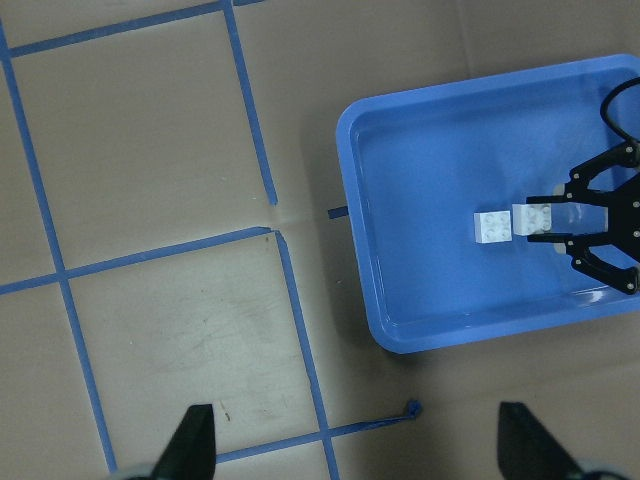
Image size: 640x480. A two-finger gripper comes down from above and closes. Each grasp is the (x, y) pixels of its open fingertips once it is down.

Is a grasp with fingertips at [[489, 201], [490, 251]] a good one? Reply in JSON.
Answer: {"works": true}

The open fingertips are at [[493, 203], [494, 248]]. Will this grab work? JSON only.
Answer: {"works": true}

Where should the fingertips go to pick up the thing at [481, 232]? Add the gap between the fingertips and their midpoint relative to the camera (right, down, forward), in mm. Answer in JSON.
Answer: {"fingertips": [[463, 228], [514, 223]], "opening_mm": 55, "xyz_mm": [180, -17, 501]}

